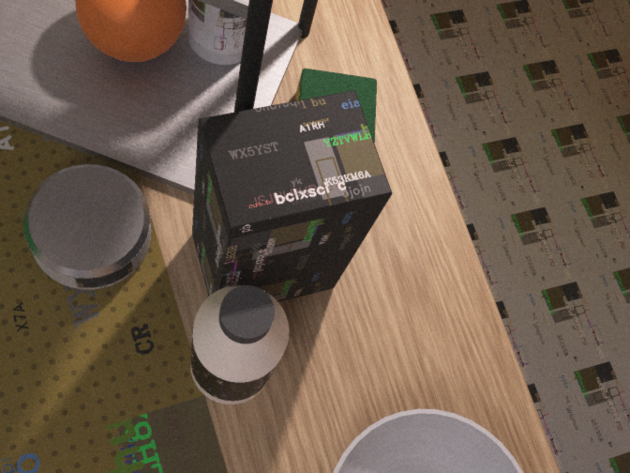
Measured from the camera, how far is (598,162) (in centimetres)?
155.5

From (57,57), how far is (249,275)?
0.841 feet

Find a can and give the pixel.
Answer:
(88, 226)

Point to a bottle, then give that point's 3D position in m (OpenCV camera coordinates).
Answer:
[237, 343], at (-0.043, 0.060, 0.435)

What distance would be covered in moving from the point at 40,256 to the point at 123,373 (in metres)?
0.10

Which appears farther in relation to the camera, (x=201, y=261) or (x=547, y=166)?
(x=547, y=166)

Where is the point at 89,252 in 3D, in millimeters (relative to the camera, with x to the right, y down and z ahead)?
(-152, 11, 524)

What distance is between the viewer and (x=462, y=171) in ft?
4.91

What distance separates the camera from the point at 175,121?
60.0cm

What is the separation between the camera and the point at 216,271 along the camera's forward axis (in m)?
0.49

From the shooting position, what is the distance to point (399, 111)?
0.65 meters

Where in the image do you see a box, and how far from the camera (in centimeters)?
[285, 194], 41.3 centimeters

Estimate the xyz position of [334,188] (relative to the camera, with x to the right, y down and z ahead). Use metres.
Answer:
(0.010, -0.026, 0.419)

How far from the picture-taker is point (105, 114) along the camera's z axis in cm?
59.2

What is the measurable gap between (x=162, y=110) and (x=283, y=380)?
227 millimetres

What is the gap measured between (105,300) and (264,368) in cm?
15.6

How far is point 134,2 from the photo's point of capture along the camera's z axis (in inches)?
21.65

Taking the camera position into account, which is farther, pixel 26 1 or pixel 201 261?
pixel 26 1

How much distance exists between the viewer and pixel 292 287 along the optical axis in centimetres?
54.5

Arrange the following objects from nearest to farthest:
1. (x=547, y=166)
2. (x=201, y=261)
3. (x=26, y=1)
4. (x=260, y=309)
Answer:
(x=260, y=309)
(x=201, y=261)
(x=26, y=1)
(x=547, y=166)
